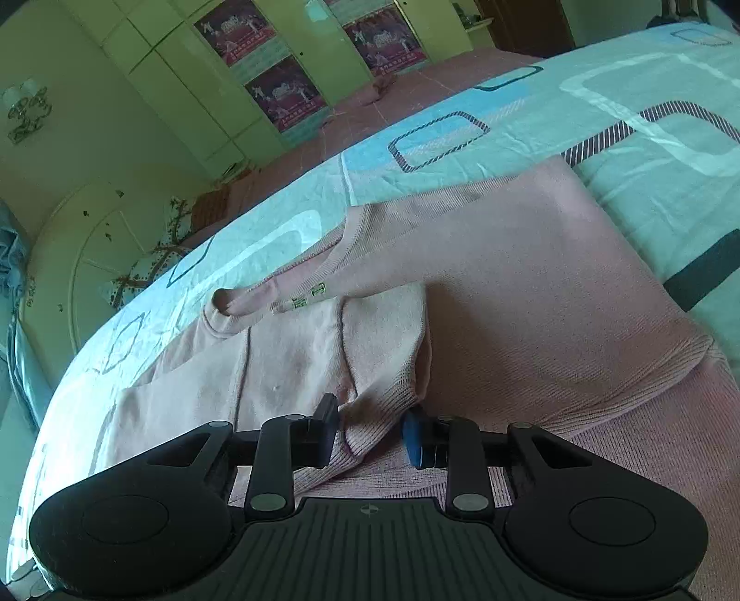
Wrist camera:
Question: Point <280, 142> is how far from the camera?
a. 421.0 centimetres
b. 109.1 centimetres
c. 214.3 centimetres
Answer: c. 214.3 centimetres

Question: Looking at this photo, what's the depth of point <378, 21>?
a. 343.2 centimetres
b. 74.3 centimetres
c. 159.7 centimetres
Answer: c. 159.7 centimetres

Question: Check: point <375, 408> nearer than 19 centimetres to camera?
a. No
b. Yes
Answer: b. Yes

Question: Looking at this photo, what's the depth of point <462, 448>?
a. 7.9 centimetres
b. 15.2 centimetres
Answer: a. 7.9 centimetres

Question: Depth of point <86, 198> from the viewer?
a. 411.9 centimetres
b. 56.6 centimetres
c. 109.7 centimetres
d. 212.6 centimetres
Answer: c. 109.7 centimetres

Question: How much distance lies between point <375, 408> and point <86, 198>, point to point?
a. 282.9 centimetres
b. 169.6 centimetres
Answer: b. 169.6 centimetres

